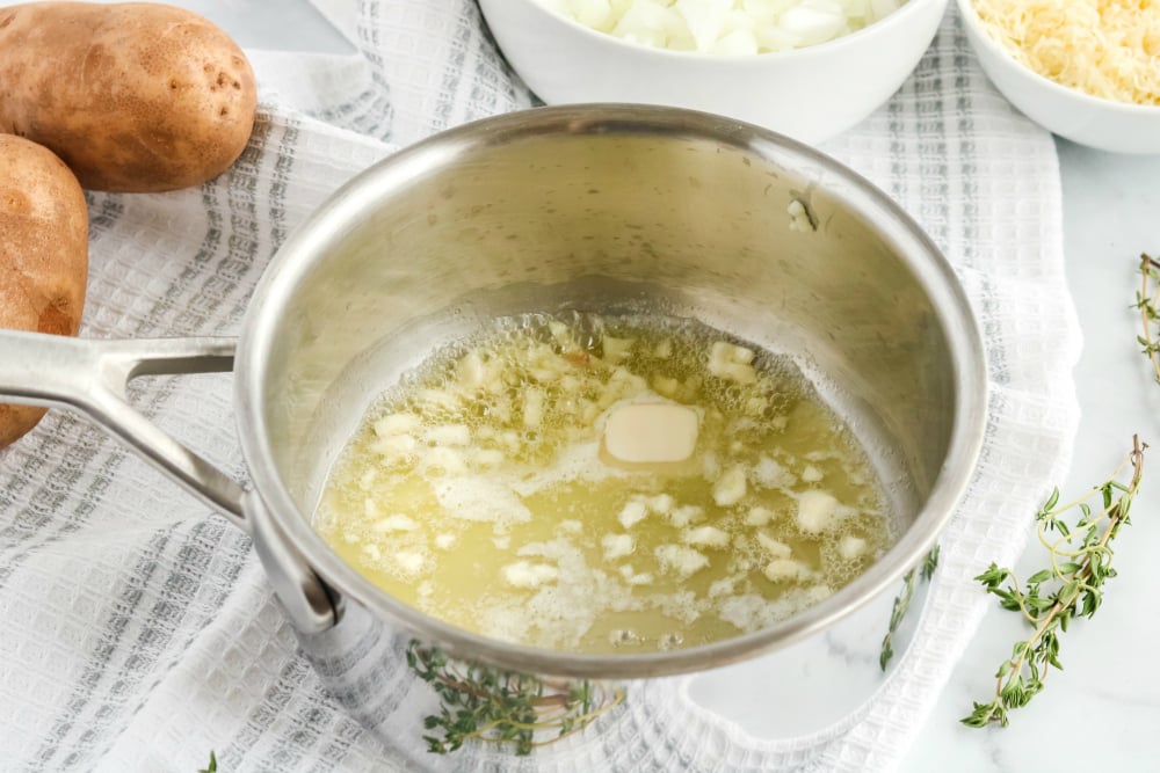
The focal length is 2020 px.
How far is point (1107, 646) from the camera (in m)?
0.533
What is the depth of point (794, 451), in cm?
54.1
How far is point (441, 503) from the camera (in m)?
0.526
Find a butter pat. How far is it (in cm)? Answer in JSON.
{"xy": [651, 432], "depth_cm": 53.7}
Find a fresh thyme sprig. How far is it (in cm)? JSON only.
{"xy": [1057, 585], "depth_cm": 54.0}
